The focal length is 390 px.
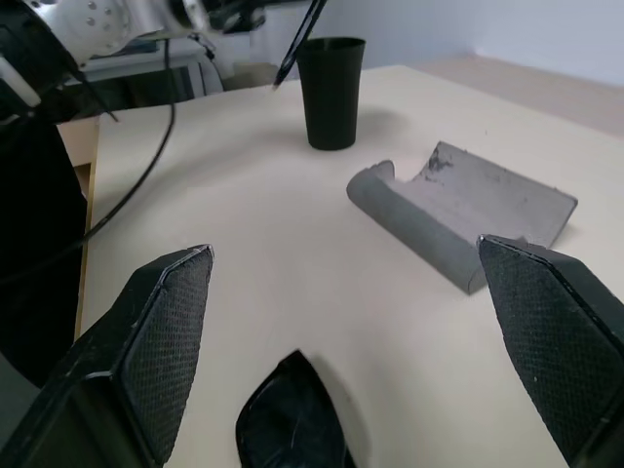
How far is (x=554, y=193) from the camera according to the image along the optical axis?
290mm

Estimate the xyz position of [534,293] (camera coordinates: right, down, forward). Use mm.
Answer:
(46, 13, 77)

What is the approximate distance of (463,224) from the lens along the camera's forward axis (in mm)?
325

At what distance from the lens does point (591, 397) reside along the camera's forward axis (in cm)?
6.2

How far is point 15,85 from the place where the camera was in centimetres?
27.4

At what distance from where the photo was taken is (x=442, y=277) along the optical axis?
0.908 feet

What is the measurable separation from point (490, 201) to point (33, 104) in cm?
37.6

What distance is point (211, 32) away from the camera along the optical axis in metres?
0.316

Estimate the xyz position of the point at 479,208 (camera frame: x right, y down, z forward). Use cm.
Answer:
(15.0, -2.1, 33.9)

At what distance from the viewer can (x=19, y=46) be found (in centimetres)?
27.2

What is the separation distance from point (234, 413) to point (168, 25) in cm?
29.4

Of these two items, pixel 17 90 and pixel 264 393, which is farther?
pixel 17 90

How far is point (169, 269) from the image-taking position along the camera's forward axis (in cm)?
7.7

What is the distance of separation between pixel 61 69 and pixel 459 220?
13.57 inches

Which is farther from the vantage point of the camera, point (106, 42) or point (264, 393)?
point (106, 42)

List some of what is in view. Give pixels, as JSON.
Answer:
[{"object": "black cup", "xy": [330, 92]}]

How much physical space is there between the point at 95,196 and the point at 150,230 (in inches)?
4.37

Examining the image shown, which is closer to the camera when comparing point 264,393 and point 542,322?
point 542,322
